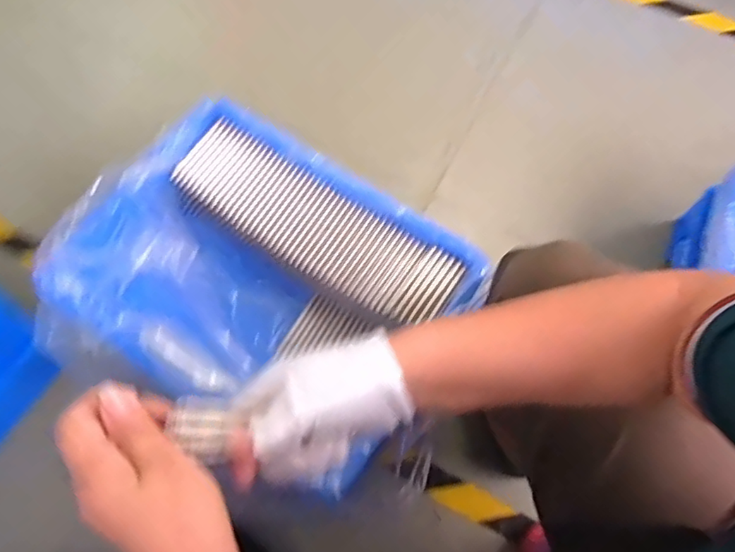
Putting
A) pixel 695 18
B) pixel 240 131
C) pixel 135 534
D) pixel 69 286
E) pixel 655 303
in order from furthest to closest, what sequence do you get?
pixel 695 18 > pixel 240 131 > pixel 69 286 > pixel 655 303 > pixel 135 534

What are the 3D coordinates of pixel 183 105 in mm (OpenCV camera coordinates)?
(-510, -471, 1554)

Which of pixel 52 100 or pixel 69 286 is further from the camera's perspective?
pixel 52 100

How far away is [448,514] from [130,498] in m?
0.593

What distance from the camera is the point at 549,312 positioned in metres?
0.371

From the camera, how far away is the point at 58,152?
1.483 m

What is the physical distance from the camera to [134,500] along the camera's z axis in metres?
0.298

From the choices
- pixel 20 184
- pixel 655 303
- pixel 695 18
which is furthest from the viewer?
pixel 20 184

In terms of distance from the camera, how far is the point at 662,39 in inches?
45.38

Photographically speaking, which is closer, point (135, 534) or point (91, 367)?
point (135, 534)

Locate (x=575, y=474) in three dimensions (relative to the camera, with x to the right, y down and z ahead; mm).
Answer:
(171, 162, 460)

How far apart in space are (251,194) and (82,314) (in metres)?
0.232

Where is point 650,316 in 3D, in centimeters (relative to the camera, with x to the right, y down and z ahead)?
(18.1, 2.6, 36.0)

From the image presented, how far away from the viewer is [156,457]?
0.314 metres

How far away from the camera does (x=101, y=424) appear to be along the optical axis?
12.49 inches

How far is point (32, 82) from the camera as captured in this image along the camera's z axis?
4.724ft

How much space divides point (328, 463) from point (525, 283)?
25.5 cm

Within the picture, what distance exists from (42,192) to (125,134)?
10.43 inches

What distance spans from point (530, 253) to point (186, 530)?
345 mm

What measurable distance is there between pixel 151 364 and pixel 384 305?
255mm

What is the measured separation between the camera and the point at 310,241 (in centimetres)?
66.0

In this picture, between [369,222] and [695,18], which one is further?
[695,18]

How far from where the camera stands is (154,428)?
0.327 m
